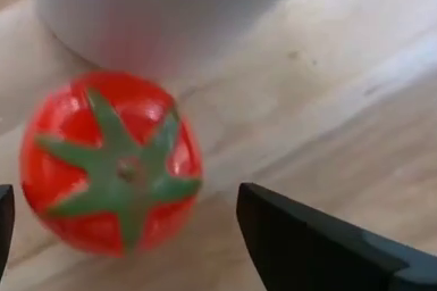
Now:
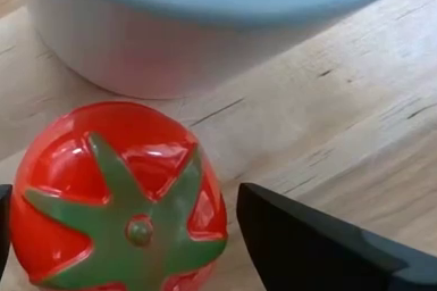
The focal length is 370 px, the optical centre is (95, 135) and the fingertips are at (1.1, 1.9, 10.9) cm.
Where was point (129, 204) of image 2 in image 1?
[120, 147]
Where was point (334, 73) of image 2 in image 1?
[300, 55]
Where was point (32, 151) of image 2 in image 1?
[41, 107]
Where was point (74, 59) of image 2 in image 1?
[75, 38]
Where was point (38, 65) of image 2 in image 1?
[42, 47]
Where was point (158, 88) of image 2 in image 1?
[149, 64]
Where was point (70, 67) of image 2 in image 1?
[72, 48]
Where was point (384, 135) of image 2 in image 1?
[344, 110]
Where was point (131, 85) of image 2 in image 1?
[125, 62]
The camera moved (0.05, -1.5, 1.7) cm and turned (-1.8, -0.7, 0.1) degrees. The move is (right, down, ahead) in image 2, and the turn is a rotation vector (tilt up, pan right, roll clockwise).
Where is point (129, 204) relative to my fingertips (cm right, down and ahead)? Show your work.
In image 1: (120, 147)
Lens distortion: small
Corrected for the turn = (120, 147) rotated by (1.8, 0.7, -0.1) degrees = (125, 135)
Disparity in y = 135 - 204 = -69 px
Pixels from centre = 135 - 135 = 0 px
Depth = (focal length · move down - pixels from centre · move ahead) / disparity = (370 · (-1.5) - 0 · 1.7) / (-69) = (-555 - 0) / (-69) = -555 / (-69) = 8.0 cm
Right of the camera = (x - centre x) · depth / focal length = (129 - 95) · 8.0 / 370 = 0.7 cm
Down from the camera = (y - centre y) · depth / focal length = (204 - 135) · 8.0 / 370 = 1.5 cm
Offset = (right, down, depth) - fingertips = (0.7, 1.5, 8.0) - (1.1, 1.9, 10.9) = (-0.4, -0.4, -2.9) cm
Would closing now pinch that exact spot? maybe
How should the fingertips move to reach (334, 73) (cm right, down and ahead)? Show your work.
In image 1: (300, 55)
Lens distortion: small
Corrected for the turn = (300, 55) rotated by (1.8, 0.7, -0.1) degrees = (307, 42)
Disparity in y = 42 - 73 = -31 px
Pixels from centre = 42 - 135 = -93 px
Depth = (focal length · move down - pixels from centre · move ahead) / disparity = (370 · (-1.5) - (-93) · 1.7) / (-31) = (-555 - (-158.1)) / (-31) = -396.9 / (-31) = 12.8 cm
Right of the camera = (x - centre x) · depth / focal length = (334 - 95) · 12.8 / 370 = 8.3 cm
Down from the camera = (y - centre y) · depth / focal length = (73 - 135) · 12.8 / 370 = -2.1 cm
Offset = (right, down, depth) - fingertips = (8.3, -2.1, 12.8) - (1.1, 1.9, 10.9) = (7.2, -4.0, 1.9) cm
Would closing now pinch that exact spot? no
